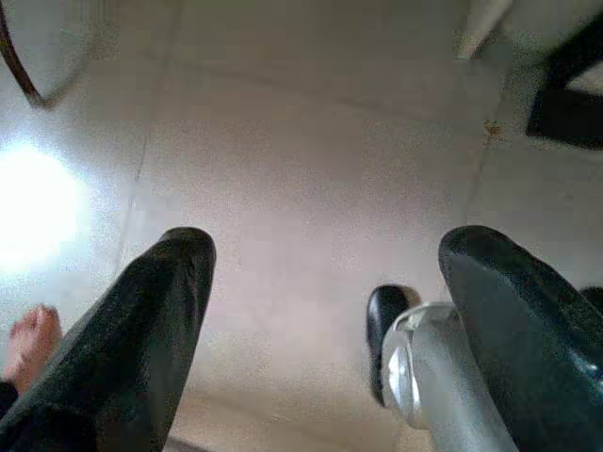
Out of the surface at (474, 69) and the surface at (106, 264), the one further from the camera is the surface at (106, 264).
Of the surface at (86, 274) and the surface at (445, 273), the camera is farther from the surface at (86, 274).
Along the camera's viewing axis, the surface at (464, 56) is 23.5 inches out.
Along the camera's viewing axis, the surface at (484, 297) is 3.2 inches out.
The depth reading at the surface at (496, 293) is 3.0 inches.
